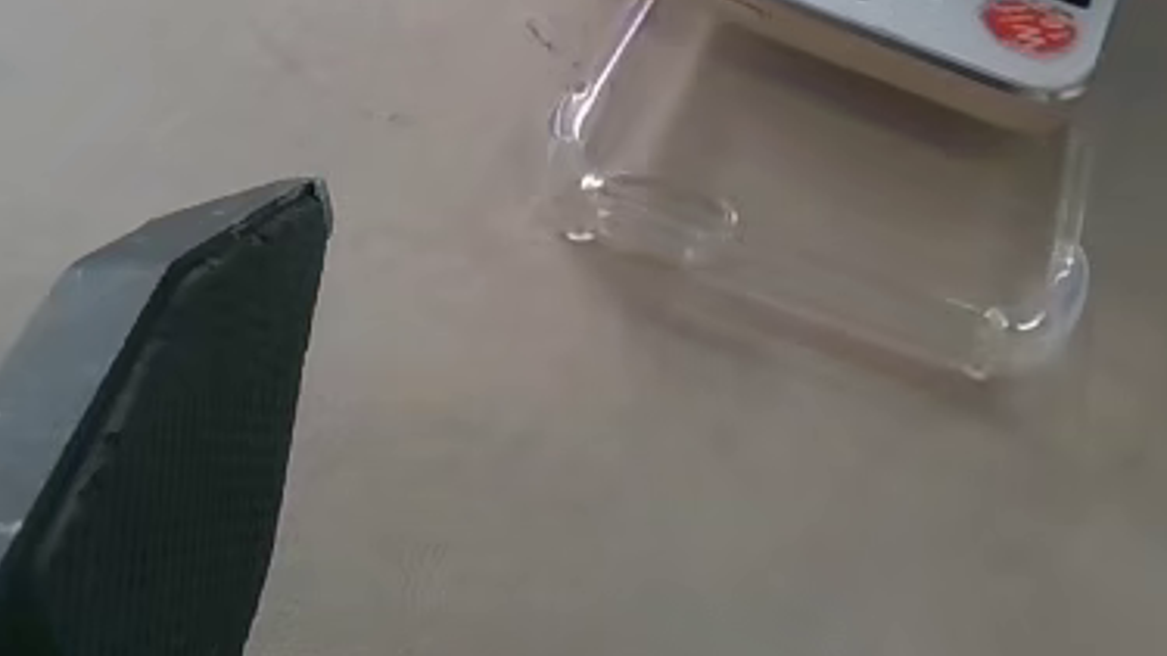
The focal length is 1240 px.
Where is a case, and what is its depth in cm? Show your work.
Pixel: (857, 209)
Edges: (557, 104), (1088, 283)
Span in the image = √((1088 - 557)² + (283 - 104)²) = 560 px
Real span ≈ 6.8 cm
Depth = focal length · real span / span in the image = 1240 · 6.8 / 560 = 15.1 cm
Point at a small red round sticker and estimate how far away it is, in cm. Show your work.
Pixel: (1031, 23)
Edges: (985, 9), (1076, 42)
Span in the image = √((1076 - 985)² + (42 - 9)²) = 97 px
Real span ≈ 1.1 cm
Depth = focal length · real span / span in the image = 1240 · 1.1 / 97 = 14.1 cm
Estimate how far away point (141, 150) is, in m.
0.146
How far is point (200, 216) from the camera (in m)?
0.087
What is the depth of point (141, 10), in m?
0.160
